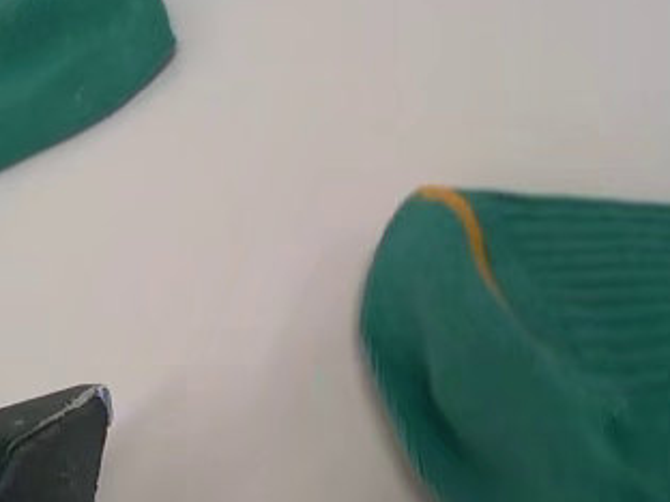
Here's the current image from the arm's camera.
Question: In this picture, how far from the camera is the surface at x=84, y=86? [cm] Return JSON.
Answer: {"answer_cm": 19}

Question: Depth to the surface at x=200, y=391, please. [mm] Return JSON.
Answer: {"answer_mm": 134}

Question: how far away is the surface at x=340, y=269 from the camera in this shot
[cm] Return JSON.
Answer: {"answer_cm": 15}

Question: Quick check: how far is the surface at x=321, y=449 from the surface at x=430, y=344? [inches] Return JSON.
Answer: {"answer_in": 1}

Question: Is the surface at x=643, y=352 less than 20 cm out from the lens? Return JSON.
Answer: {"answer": true}

